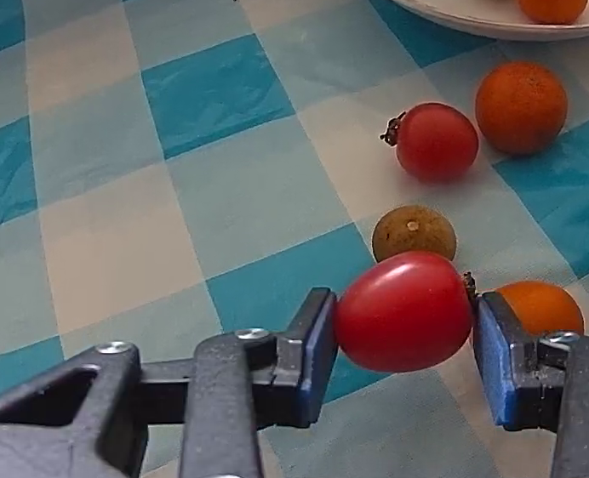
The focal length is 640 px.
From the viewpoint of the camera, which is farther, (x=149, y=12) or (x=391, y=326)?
(x=149, y=12)

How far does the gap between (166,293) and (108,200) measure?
49 millimetres

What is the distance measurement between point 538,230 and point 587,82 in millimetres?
79

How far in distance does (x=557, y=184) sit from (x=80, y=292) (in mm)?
178

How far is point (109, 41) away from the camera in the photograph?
11.50 inches

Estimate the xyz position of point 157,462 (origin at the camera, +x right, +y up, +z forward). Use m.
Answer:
(-0.044, -0.069, 0.185)

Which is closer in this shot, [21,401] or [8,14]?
[21,401]

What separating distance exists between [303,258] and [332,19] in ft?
0.411

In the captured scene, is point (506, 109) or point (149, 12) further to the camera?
point (149, 12)

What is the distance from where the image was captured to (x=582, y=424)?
7.5 cm

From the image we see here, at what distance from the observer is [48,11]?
0.310 metres

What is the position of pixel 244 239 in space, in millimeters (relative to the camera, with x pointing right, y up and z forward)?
(-18, 0, 225)

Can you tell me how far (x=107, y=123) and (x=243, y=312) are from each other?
11.0 centimetres

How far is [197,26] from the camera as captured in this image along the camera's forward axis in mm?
289

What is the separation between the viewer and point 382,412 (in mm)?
185

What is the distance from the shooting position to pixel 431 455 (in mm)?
176

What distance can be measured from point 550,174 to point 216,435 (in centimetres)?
18.1

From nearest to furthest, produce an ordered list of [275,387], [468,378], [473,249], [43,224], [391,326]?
[275,387] → [391,326] → [468,378] → [473,249] → [43,224]

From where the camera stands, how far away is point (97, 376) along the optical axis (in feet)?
0.309

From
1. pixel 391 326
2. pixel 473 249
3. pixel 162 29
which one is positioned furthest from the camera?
pixel 162 29

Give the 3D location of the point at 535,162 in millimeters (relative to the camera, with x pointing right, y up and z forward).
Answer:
(90, 28, 224)

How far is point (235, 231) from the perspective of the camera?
22.7 cm

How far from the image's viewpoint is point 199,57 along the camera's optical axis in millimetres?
277
